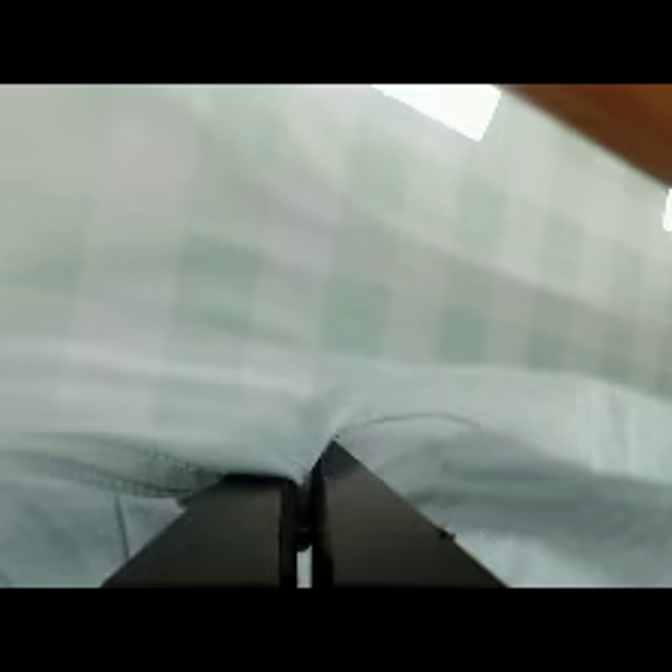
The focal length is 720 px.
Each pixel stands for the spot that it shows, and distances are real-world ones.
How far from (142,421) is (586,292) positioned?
31.9 cm

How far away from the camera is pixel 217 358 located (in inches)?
12.43

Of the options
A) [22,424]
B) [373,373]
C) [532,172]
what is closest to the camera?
[22,424]

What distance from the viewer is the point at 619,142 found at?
1.628ft

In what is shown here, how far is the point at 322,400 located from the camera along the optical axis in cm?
35.0

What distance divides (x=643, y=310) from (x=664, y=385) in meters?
0.065

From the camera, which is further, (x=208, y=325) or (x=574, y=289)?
(x=574, y=289)

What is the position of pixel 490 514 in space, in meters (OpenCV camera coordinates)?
(0.105, 0.099, 0.425)

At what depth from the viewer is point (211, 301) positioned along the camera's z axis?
0.313m

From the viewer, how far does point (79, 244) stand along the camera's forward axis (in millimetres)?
278

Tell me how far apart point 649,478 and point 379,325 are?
0.947 ft

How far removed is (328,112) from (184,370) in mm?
144

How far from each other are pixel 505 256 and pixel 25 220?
0.901 feet

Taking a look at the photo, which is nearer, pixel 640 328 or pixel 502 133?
pixel 502 133

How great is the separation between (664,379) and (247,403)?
367 mm

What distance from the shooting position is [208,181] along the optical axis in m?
0.311

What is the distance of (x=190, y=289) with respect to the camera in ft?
1.008

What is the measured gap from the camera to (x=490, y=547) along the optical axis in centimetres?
42.6

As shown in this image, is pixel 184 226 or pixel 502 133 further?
pixel 502 133

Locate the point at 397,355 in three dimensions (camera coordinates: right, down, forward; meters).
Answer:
(0.044, 0.004, 0.378)

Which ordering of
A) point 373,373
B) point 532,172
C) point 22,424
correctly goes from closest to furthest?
point 22,424 → point 373,373 → point 532,172

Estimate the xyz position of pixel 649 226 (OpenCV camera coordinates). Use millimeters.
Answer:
(245, -88, 524)

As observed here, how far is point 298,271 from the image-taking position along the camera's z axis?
0.340 meters
